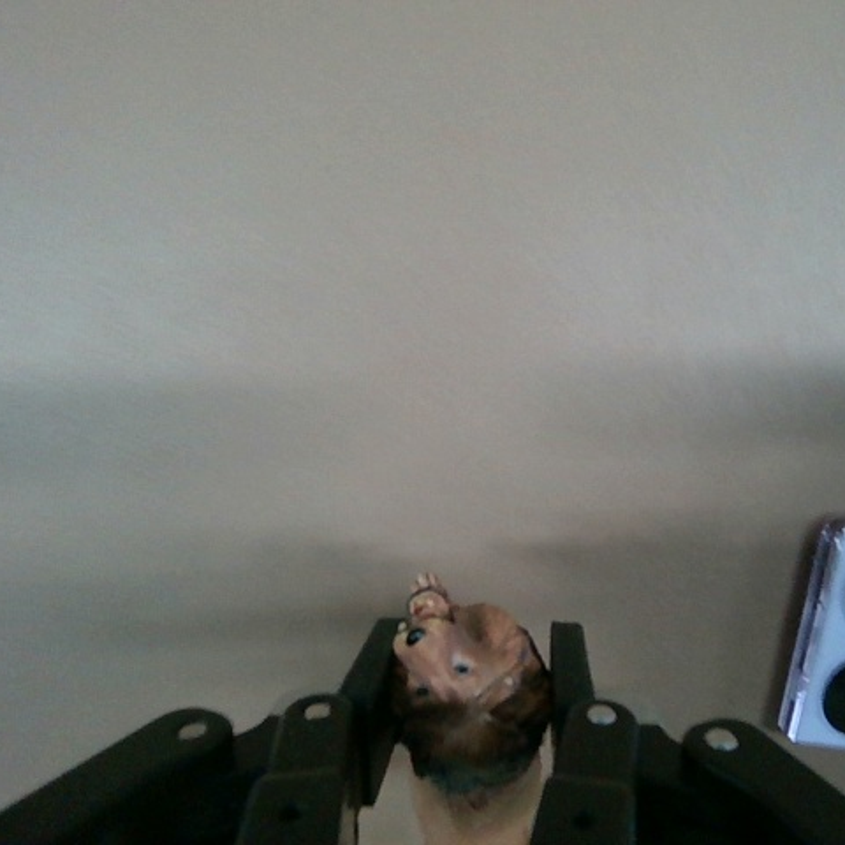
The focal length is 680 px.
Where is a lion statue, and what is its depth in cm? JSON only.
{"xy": [465, 692], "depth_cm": 11.9}
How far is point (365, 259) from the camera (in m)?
0.227
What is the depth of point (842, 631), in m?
0.239
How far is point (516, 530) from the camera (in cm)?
24.1
